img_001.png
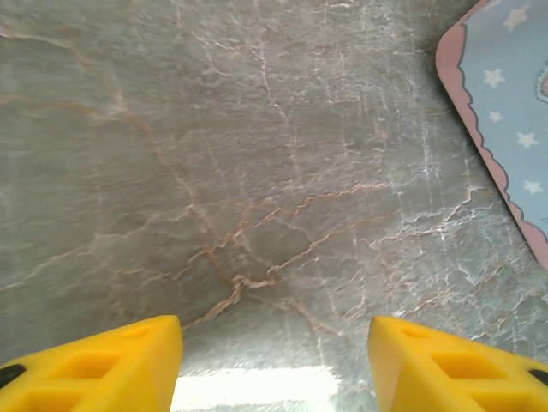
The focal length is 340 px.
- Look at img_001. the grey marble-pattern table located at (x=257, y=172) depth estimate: 11.4 centimeters
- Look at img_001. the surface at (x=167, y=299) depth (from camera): 10.6 centimeters
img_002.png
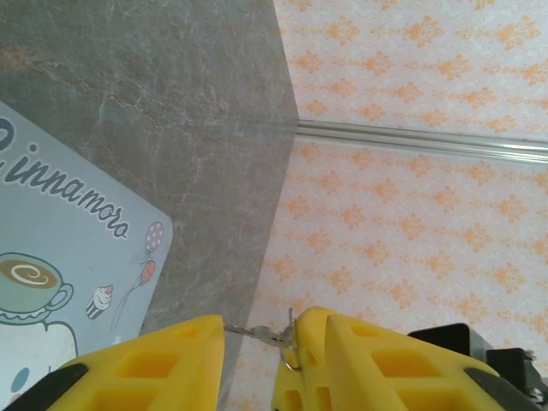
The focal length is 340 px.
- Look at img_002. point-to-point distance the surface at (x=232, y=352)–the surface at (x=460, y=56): 63.0 centimeters
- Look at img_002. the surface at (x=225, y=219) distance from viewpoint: 46.3 centimeters
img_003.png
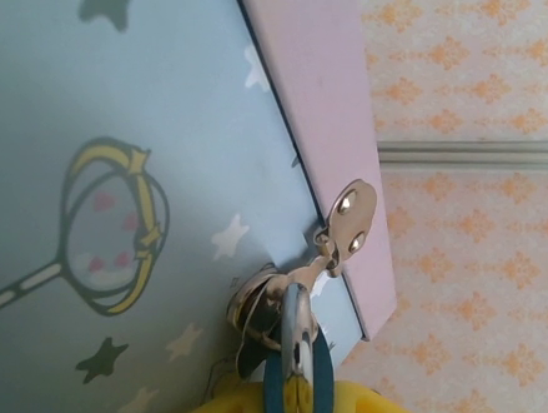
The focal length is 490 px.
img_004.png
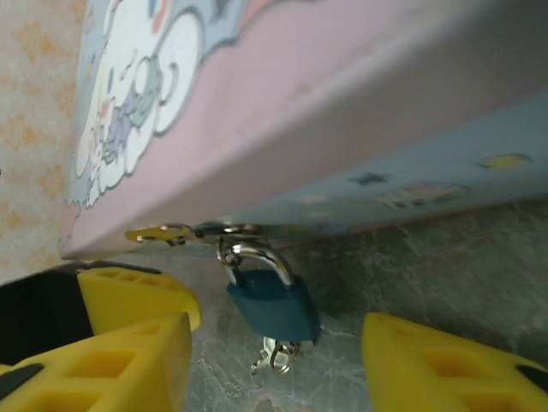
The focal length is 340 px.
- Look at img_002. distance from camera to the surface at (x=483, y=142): 70.8 centimeters
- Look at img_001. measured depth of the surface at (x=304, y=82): 11.8 centimeters
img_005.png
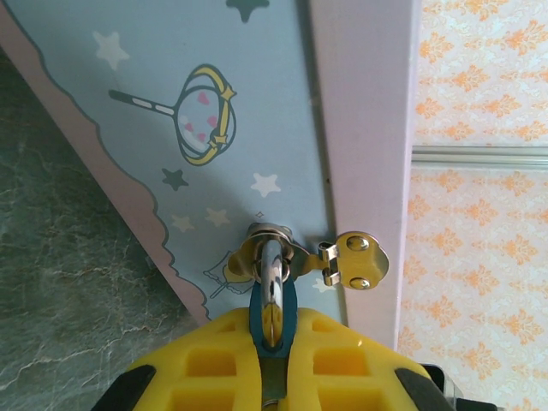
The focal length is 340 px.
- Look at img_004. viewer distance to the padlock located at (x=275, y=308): 9.5 centimeters
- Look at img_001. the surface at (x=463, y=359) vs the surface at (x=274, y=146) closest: The surface at (x=463, y=359)
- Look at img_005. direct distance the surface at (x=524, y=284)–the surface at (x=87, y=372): 72.9 centimeters
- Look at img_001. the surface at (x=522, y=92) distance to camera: 11.3 centimeters
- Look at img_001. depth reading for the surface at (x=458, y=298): 14.3 centimeters
